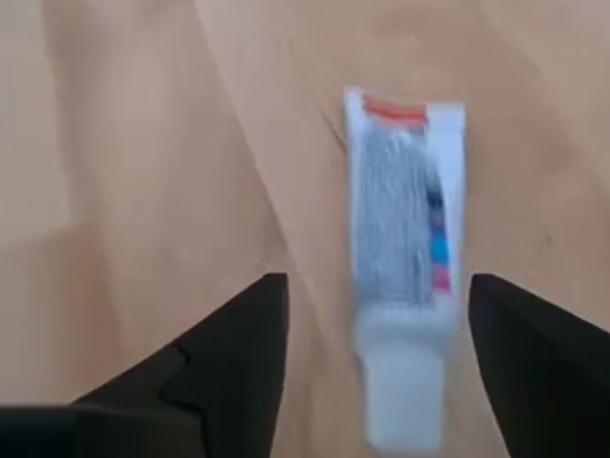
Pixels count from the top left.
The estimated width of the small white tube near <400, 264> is 27mm.
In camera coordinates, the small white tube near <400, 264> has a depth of 136mm.
